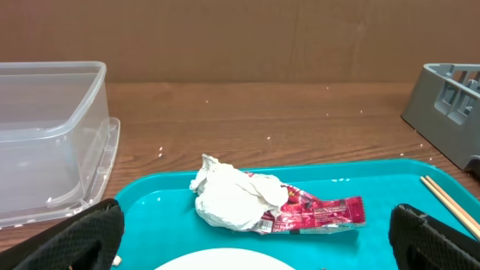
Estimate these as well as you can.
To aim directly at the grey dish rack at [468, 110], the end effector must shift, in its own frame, down.
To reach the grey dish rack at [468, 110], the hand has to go right.
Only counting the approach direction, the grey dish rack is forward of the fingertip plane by 0.301 m.
